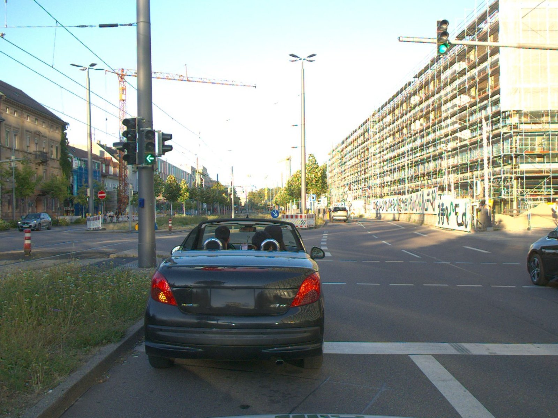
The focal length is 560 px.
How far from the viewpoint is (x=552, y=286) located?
1122 cm

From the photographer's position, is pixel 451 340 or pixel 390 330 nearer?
pixel 451 340

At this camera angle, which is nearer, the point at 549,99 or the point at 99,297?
the point at 99,297

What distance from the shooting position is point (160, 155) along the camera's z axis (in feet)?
45.9

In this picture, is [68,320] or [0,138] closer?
[68,320]

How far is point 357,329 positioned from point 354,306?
1652mm

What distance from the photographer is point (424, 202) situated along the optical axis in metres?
50.6

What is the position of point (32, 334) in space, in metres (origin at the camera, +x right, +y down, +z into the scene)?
(-2.35, 1.14, 5.42)

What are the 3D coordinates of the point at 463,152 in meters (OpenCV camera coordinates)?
(22.47, -6.61, 68.19)

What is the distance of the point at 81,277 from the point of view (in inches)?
332

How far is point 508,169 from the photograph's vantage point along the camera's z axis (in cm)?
5291

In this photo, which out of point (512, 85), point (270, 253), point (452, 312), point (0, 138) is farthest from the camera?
point (0, 138)

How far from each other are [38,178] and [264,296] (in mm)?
81230

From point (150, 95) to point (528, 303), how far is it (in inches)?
379

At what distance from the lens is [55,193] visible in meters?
73.7

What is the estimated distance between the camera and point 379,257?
701 inches

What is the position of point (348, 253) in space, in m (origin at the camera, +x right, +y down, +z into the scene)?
(2.42, 1.47, 19.39)

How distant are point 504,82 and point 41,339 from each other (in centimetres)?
5429

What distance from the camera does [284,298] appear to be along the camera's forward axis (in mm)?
4969

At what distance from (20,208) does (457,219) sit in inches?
2233

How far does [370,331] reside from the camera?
7.08m

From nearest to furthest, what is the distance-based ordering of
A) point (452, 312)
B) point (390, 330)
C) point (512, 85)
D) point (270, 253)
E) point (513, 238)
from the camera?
point (270, 253)
point (390, 330)
point (452, 312)
point (513, 238)
point (512, 85)

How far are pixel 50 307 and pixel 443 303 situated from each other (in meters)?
5.98
